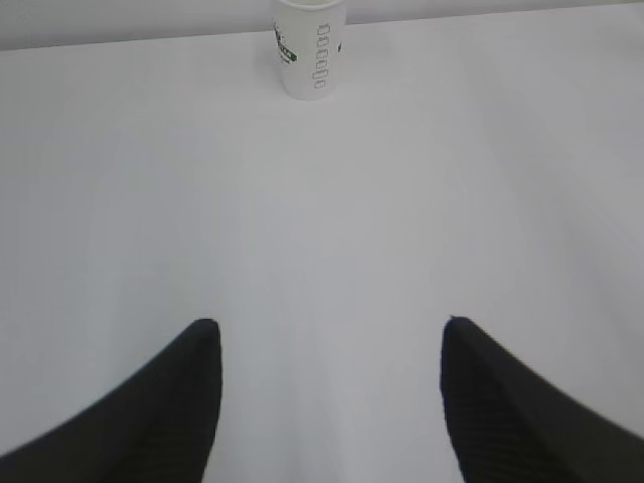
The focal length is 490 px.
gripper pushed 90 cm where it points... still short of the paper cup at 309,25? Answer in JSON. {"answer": false}
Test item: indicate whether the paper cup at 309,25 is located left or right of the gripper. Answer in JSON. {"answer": "left"}
